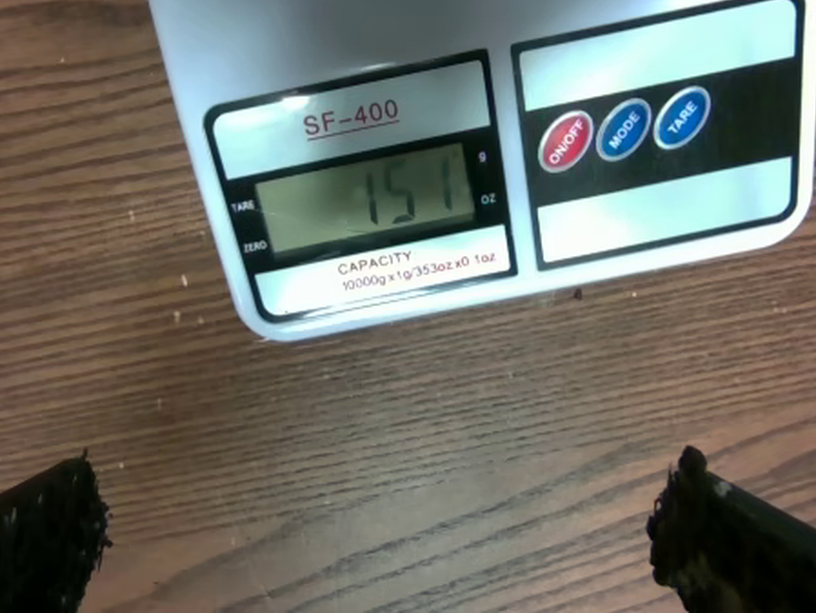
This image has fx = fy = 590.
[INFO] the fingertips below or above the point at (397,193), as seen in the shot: below
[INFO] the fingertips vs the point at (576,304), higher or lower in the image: lower
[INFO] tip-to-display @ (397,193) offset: right: 0.1 inches, up: 1.1 inches and forward: 2.8 inches
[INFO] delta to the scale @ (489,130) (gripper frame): right: 0.9 inches, up: 1.7 inches and forward: 2.9 inches
